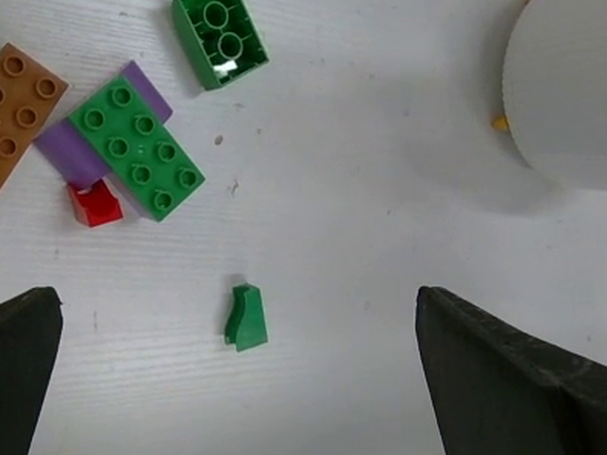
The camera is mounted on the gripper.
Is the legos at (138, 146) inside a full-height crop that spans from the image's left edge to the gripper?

yes

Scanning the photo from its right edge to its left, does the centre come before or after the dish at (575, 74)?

after

